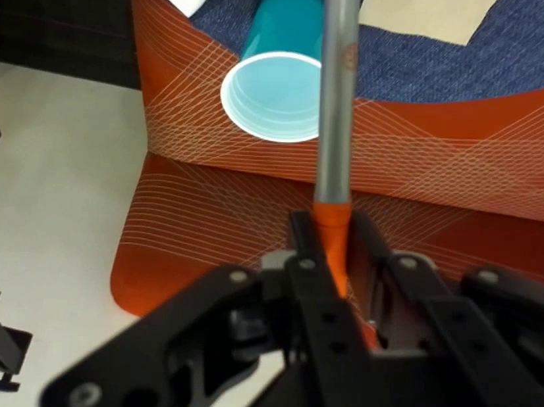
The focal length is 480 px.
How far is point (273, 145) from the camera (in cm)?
99.7
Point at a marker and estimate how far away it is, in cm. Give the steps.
Position in the image: (336, 90)
Endpoints: (319, 124), (352, 125)
Span in pixels = √((352 - 319)² + (125 - 124)²) = 33 px
Real span ≈ 1.0 cm
Depth = focal length × real span / span in pixels = 480 × 1.0 / 33 = 14.5 cm
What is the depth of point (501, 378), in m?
0.078
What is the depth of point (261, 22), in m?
0.395
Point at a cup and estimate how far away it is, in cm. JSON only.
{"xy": [284, 24], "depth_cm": 37.7}
